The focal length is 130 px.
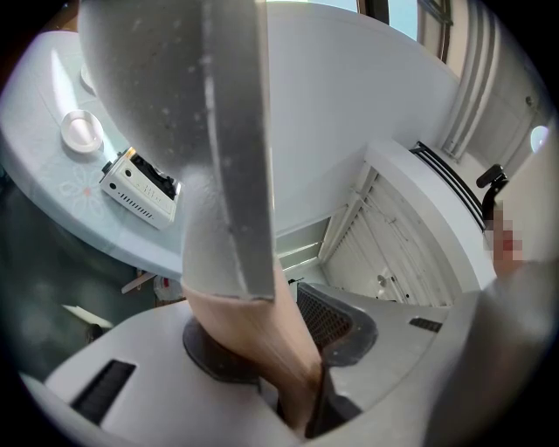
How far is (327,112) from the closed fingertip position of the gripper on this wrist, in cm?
121.4

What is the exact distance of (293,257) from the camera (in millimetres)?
3954

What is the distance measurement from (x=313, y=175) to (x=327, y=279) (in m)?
4.375

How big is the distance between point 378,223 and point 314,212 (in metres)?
1.092

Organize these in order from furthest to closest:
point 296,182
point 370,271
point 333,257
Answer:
point 333,257, point 370,271, point 296,182

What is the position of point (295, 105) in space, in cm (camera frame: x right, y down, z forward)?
(10.8, -80.1, 72.3)

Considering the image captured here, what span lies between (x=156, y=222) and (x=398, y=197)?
2.112 m

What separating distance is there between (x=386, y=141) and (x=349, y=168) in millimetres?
538

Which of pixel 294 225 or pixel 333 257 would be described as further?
pixel 333 257

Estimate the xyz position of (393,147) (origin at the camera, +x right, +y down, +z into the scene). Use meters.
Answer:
(1.232, -0.814, 1.048)

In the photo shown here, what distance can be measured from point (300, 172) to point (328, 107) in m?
0.624

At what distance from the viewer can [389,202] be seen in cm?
147.3

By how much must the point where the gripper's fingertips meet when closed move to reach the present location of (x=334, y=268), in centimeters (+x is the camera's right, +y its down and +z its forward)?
(209.0, 174.9, 461.6)

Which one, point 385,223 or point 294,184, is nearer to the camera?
point 294,184

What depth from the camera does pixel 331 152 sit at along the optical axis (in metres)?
1.158

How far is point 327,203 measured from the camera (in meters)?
1.896

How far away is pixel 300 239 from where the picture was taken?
3.116 meters

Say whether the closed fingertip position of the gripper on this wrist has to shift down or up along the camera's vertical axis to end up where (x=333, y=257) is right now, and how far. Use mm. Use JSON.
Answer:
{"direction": "down", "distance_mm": 1190}

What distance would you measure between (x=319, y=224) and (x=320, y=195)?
1.333 metres

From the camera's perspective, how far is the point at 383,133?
1109mm

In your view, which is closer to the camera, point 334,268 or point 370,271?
point 370,271

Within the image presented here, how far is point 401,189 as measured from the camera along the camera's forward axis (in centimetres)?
97.8

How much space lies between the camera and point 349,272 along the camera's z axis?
3573 mm

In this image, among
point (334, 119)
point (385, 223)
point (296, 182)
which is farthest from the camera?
point (385, 223)

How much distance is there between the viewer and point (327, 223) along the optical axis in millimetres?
2976

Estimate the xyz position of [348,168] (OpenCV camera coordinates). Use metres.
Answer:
(0.829, -0.646, 1.434)
